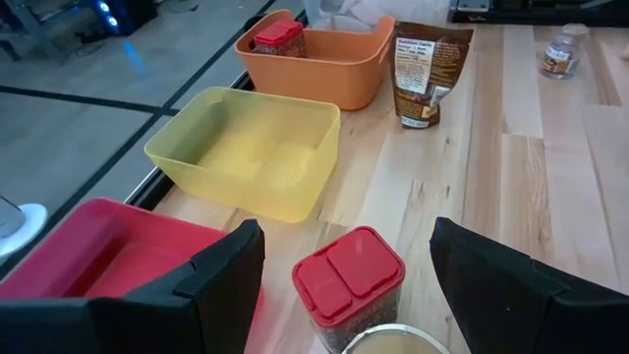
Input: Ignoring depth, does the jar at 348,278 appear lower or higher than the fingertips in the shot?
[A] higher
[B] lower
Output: B
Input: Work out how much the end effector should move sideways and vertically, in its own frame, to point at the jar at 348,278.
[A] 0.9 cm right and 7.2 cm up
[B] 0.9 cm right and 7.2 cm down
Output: B
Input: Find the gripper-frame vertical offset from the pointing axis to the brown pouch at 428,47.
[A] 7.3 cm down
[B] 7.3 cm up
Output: B
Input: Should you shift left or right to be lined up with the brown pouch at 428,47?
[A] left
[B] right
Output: B
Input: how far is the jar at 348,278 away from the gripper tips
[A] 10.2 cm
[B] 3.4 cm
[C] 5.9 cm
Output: A
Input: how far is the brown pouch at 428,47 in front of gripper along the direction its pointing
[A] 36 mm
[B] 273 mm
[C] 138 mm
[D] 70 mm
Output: B
